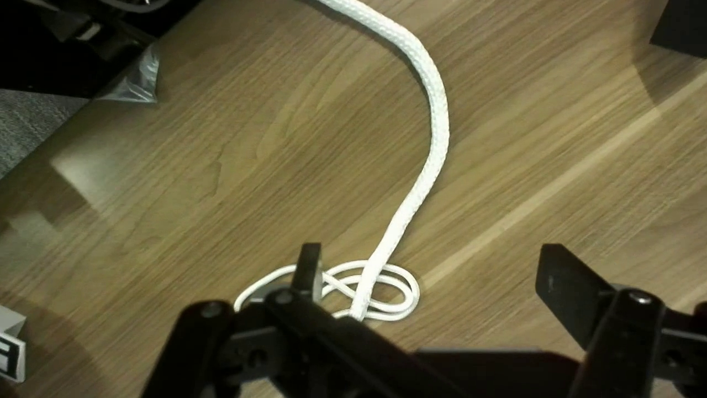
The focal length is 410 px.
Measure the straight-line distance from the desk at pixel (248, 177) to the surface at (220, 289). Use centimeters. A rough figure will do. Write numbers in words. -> ten centimetres
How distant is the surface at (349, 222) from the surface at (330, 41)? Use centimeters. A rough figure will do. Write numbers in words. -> fourteen centimetres
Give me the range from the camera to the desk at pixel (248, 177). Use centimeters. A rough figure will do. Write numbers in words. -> thirty-three centimetres
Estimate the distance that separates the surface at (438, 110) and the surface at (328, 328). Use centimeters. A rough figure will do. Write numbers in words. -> twenty-five centimetres
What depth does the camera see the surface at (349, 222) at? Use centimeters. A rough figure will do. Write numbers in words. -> thirty-four centimetres
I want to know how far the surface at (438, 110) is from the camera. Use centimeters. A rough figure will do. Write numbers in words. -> thirty-two centimetres
